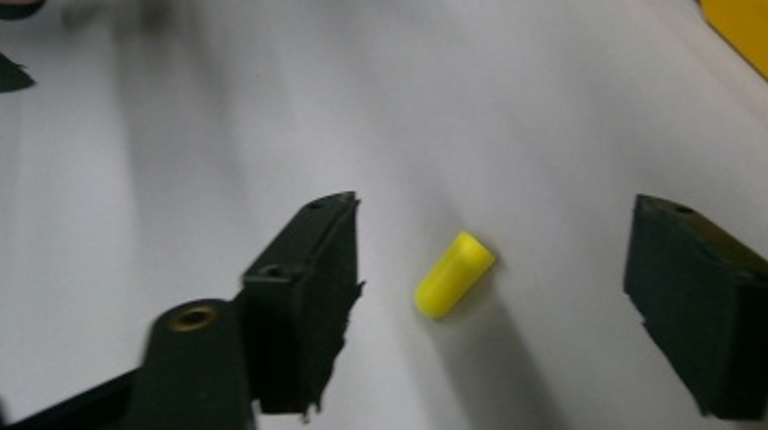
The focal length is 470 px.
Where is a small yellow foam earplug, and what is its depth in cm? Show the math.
Location: (454, 276)
Edge pixels: (421, 313), (481, 243)
Span in the image = √((481 − 421)² + (313 − 243)²) = 92 px
Physical span ≈ 2.6 cm
Distance from the camera = focal length × physical span ÷ span in the image = 470 × 2.6 ÷ 92 = 13.3 cm
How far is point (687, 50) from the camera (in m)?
0.16
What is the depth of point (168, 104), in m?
0.19
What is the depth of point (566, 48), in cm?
16.8
